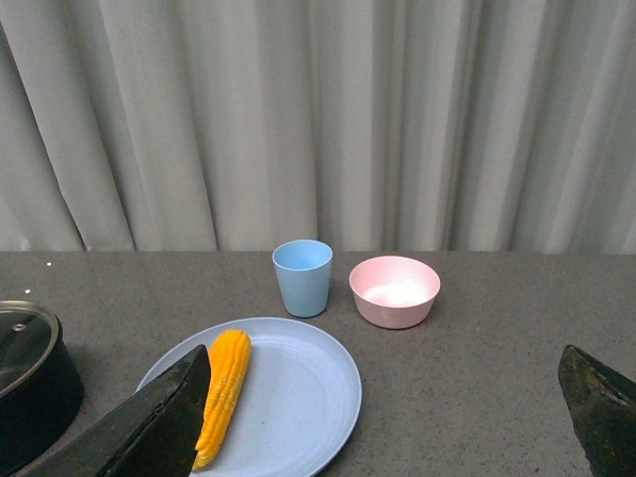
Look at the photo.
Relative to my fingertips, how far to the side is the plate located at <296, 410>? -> 0.054 m to the left.
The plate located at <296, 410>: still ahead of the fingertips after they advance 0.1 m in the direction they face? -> Yes.
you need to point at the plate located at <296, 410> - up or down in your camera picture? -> Down.
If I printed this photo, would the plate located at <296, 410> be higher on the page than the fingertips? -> No.
